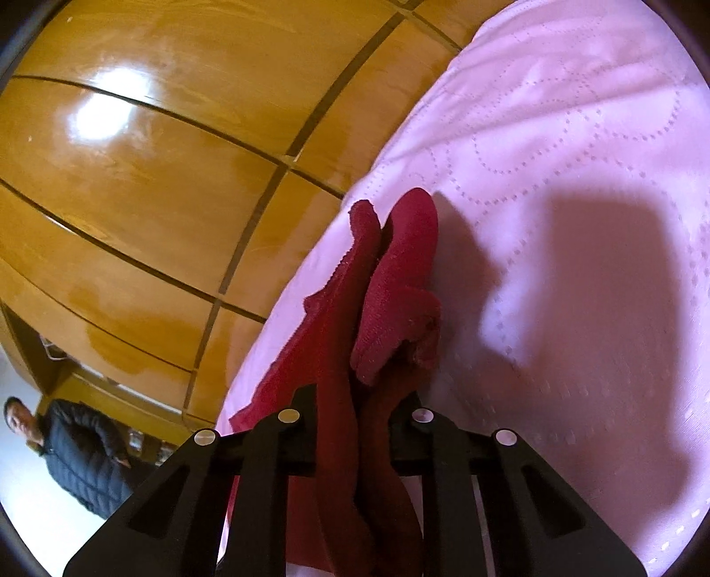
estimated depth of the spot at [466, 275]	162 mm
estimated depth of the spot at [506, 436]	66 mm
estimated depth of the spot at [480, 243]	163 mm
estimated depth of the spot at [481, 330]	137 mm
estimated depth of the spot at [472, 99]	236 mm
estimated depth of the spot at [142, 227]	479 mm
